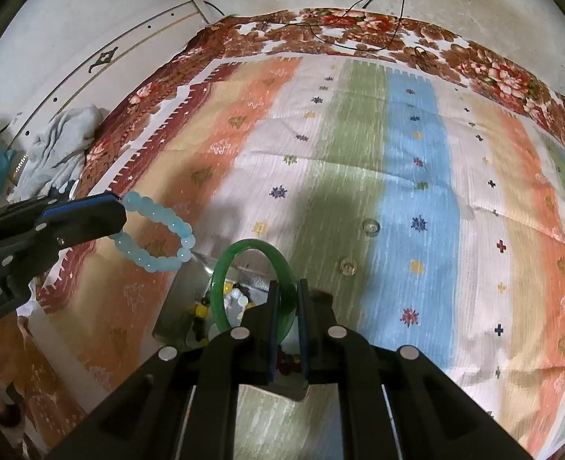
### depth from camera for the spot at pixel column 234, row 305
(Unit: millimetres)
Depth: 242 millimetres.

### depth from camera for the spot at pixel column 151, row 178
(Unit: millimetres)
Depth: 367 millimetres.

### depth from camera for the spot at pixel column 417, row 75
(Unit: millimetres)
Depth: 428 millimetres.

